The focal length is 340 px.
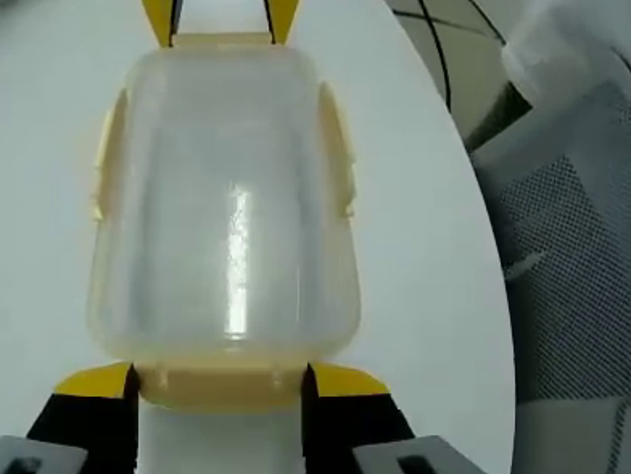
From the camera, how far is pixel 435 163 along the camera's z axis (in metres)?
0.262

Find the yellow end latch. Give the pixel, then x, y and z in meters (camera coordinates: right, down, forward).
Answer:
(219, 387), at (-0.031, 0.053, 0.108)

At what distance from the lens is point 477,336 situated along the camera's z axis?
0.217 m

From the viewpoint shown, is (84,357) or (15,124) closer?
(84,357)

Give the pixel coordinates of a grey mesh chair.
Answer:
(598, 234)

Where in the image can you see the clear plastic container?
(219, 203)

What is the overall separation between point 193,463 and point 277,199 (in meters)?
0.163

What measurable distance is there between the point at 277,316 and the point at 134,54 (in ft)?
0.870

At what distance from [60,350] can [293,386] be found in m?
0.151

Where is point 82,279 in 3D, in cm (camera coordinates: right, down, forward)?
(-14.2, 3.0, 17.5)

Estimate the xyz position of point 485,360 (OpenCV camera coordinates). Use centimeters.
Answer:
(12.6, 8.8, 21.2)

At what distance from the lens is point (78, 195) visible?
0.633 feet

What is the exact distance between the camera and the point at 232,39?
0.179 m

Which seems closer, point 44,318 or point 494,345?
point 44,318

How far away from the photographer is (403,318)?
211 mm

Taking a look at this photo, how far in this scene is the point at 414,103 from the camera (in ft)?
0.932

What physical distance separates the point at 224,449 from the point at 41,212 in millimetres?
200

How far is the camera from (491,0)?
1826 millimetres

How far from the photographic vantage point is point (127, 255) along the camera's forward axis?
16.8 cm

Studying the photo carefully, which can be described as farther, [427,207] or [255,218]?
[427,207]
